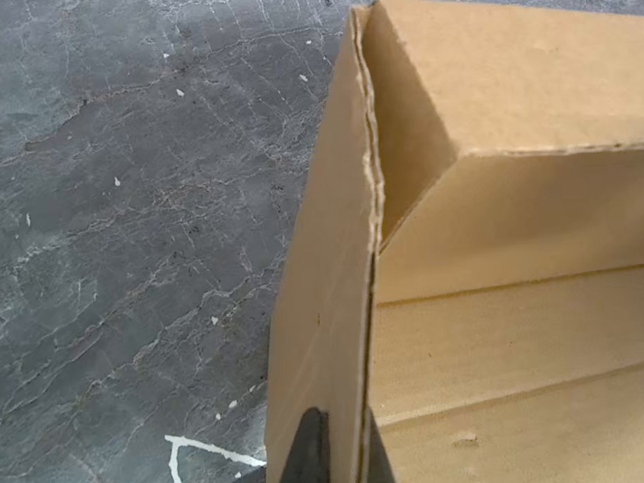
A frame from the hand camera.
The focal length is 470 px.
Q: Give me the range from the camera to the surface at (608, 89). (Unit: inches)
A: 4 in
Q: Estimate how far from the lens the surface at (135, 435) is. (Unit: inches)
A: 8 in
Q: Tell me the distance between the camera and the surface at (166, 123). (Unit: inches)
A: 10 in
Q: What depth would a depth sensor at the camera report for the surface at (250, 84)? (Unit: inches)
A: 10 in
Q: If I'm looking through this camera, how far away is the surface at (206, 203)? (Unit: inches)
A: 9 in
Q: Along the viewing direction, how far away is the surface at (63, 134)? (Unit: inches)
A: 9 in
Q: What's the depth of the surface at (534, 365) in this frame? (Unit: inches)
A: 10 in
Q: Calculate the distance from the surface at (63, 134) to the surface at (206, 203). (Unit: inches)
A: 3 in
